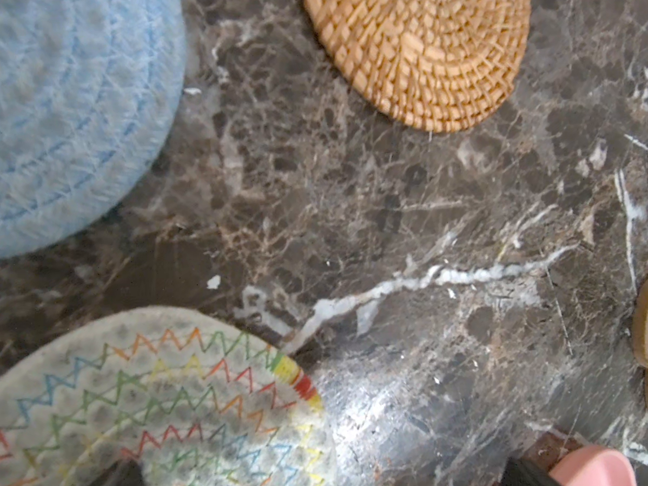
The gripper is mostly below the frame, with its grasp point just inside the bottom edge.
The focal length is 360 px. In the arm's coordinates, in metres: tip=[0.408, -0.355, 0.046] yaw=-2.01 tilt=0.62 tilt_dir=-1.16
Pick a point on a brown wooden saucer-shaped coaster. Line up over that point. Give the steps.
Brown wooden saucer-shaped coaster: pixel (421, 18)
Going straight down, the gripper lands at: (294, 442)
Gap right in the image ≈ 0.048 m
Gap up in the image ≈ 0.135 m
Image right, in the arm's axes = (cos(yaw), sin(yaw)) = (cos(-2.01), sin(-2.01)) = (-0.425, -0.905)
Image up, in the arm's axes = (-sin(yaw), cos(yaw)) = (0.905, -0.425)
Move = gap right × image right + gap up × image up = 0.048 × (-0.425, -0.905) + 0.135 × (0.905, -0.425) = (0.102, -0.101) m
New position = tip + move = (0.408, -0.355) + (0.102, -0.101) = (0.510, -0.456) m
Distance to move = √(0.102² + (-0.101)²) = 0.144 m
Already lined up (within 0.02 m)? 0.144 ≥ 0.02, so no
